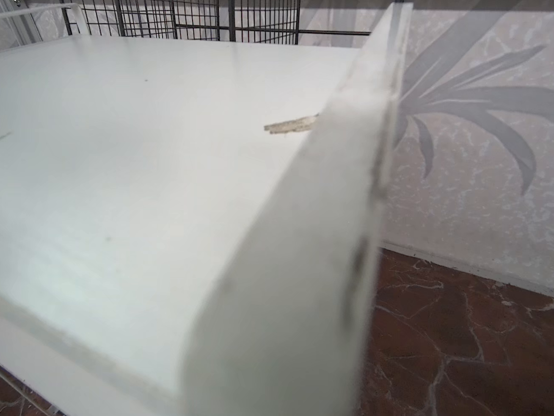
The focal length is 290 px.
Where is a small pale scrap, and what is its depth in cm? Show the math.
Pixel: (296, 125)
Edges: (268, 131), (315, 121)
Size in pixels = √((315 - 268)² + (131 - 121)²) = 48 px
Physical size ≈ 1.6 cm
Distance from the camera = focal length × physical size / size in pixels = 290 × 1.6 / 48 = 9.7 cm
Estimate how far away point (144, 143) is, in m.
0.09
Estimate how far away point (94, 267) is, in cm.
5.0
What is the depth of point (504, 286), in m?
0.44
